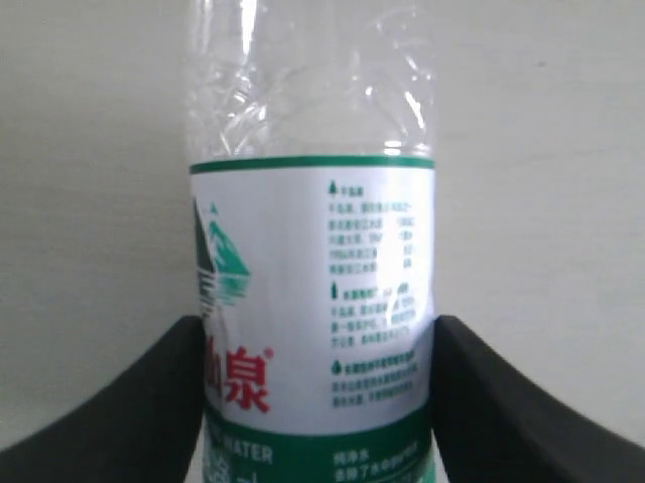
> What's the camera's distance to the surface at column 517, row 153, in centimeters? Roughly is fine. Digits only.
17
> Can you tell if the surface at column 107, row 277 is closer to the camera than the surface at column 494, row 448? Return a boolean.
False
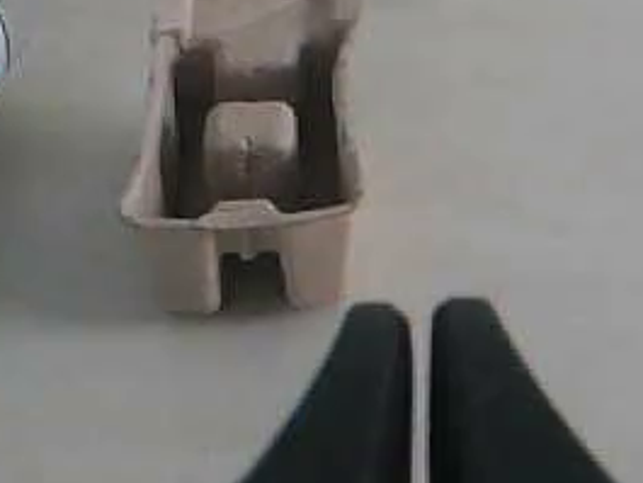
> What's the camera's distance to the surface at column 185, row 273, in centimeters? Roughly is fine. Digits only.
35
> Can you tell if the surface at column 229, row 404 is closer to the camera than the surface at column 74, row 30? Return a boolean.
True
